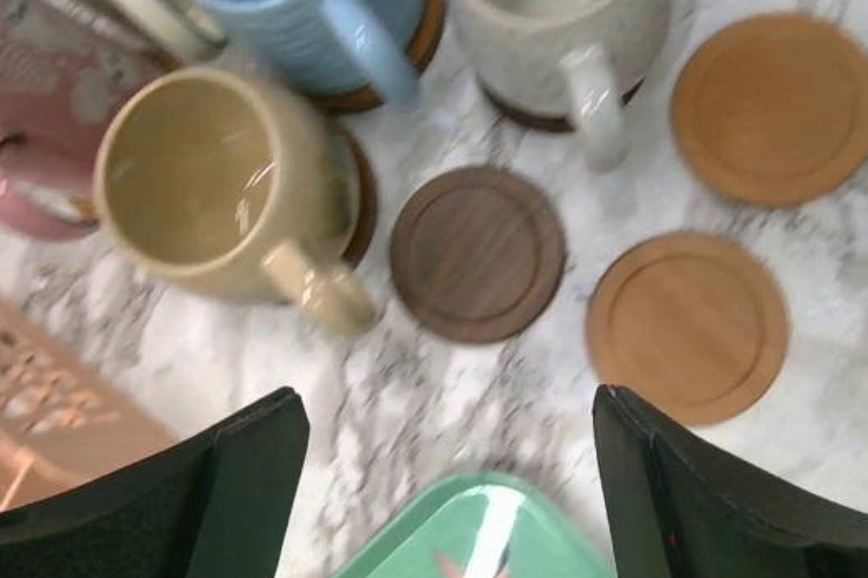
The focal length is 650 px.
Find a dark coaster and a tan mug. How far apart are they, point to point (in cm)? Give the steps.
Dark coaster: pixel (477, 254), depth: about 32.4 cm
Tan mug: pixel (217, 181), depth: about 32.2 cm
Difference in the image plane: about 13.4 cm
Depth difference = 32.4 - 32.2 = 0.2 cm
Straight-line distance = sqrt(difference in the image plane^2 + depth difference^2) = sqrt(13.4^2 + 0.2^2) = 13.4 cm
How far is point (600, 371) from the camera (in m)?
0.308
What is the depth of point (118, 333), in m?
0.377
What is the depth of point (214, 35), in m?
0.306
